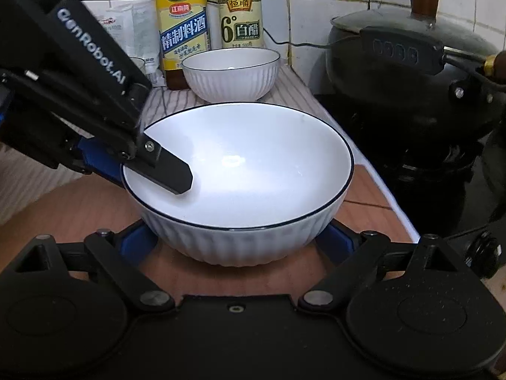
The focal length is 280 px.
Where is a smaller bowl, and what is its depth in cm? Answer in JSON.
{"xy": [222, 74], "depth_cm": 27.6}
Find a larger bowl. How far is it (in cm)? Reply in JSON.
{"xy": [272, 170], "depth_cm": 17.2}
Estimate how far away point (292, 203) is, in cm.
15.3
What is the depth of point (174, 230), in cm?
9.5
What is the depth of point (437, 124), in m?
0.224
